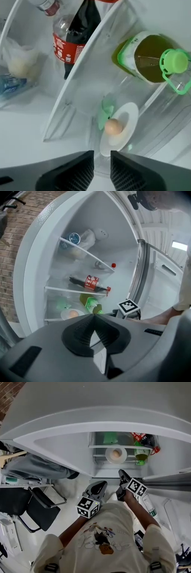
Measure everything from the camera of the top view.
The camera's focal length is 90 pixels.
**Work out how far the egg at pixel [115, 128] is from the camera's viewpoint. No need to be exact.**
21 cm

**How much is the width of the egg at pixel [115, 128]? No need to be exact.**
5 cm

